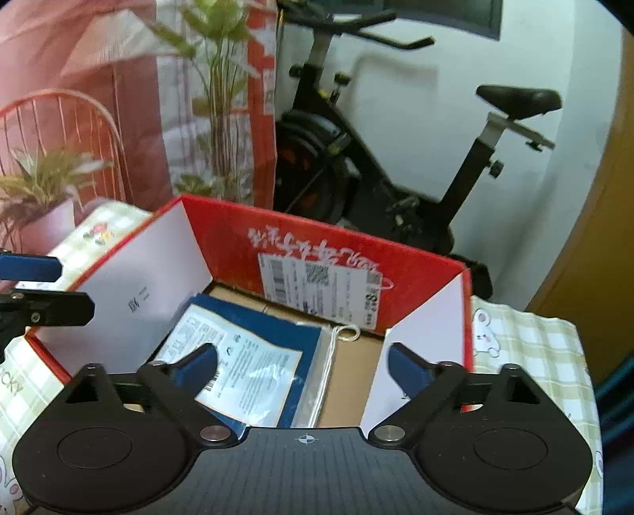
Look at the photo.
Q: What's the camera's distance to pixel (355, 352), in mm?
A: 308
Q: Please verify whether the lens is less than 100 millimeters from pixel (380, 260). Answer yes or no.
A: No.
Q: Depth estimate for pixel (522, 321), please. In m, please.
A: 0.359
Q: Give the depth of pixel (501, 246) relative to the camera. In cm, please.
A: 99.2
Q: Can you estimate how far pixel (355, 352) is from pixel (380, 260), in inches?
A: 4.2
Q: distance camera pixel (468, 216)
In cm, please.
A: 101.9
